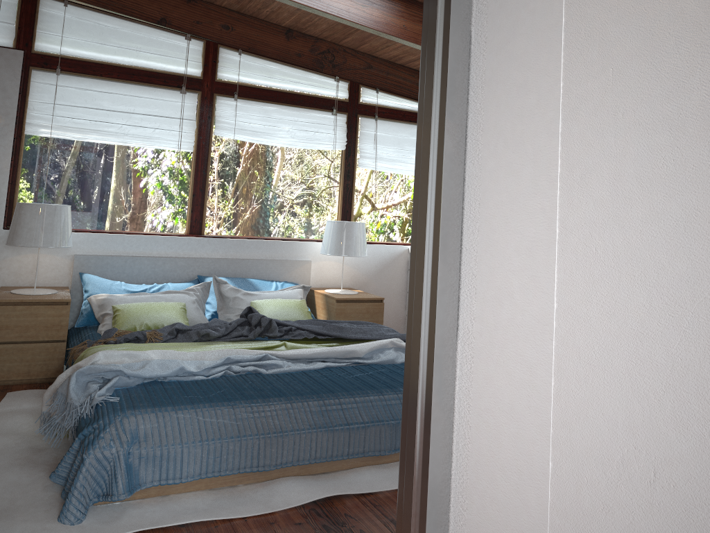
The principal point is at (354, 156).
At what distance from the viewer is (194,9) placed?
511 cm

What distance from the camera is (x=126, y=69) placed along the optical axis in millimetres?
4803

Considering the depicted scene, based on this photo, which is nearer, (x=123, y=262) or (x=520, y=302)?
(x=520, y=302)

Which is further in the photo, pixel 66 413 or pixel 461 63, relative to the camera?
pixel 66 413

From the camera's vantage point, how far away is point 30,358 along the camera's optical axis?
12.2 feet

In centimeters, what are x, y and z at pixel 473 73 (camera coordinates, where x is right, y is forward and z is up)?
(22, 112, 15)

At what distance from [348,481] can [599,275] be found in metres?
2.20

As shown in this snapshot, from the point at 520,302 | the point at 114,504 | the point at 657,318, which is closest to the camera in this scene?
the point at 657,318

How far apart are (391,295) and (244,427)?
3154 millimetres

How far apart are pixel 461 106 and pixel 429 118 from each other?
62 millimetres

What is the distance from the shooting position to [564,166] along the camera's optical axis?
0.89 meters

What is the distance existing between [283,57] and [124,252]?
7.03ft

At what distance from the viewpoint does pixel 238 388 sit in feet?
9.42

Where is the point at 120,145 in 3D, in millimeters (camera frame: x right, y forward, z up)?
(-1840, 4758, 88)

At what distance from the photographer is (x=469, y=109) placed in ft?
3.66

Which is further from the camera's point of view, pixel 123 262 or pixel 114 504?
pixel 123 262

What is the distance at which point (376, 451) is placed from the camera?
2762 millimetres

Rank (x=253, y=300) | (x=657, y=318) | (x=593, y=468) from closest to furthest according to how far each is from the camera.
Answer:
(x=657, y=318) → (x=593, y=468) → (x=253, y=300)

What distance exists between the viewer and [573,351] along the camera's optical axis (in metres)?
0.85

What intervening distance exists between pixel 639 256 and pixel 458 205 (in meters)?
0.37

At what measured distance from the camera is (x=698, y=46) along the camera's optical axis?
28.5 inches

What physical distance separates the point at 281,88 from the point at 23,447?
335 centimetres

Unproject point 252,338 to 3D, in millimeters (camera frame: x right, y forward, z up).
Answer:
(-612, 3597, -1079)
